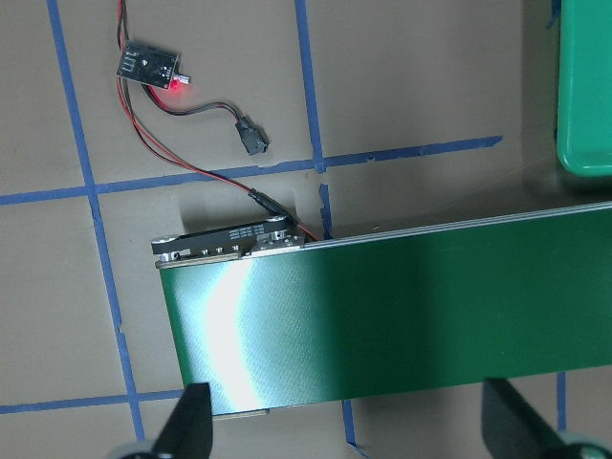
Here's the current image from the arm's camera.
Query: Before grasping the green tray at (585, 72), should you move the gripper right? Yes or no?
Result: Yes
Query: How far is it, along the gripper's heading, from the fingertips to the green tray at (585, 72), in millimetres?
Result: 296 mm
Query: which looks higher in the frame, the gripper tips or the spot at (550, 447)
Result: The gripper tips
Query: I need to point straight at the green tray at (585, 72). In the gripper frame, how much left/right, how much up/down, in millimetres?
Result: Right by 256 mm; up by 181 mm
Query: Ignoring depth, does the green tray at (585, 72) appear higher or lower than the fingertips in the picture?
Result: Higher
